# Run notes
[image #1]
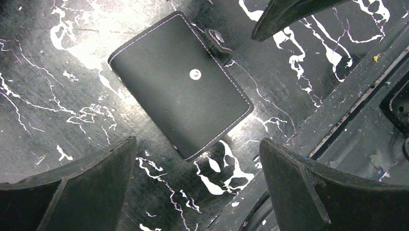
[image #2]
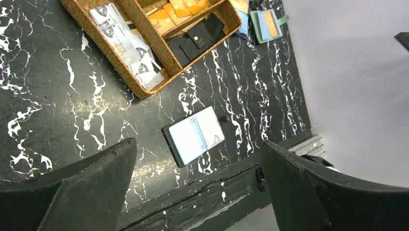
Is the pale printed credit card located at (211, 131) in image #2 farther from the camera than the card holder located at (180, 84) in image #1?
Yes
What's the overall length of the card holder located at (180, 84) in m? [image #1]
0.104
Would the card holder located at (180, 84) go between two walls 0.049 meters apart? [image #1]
No
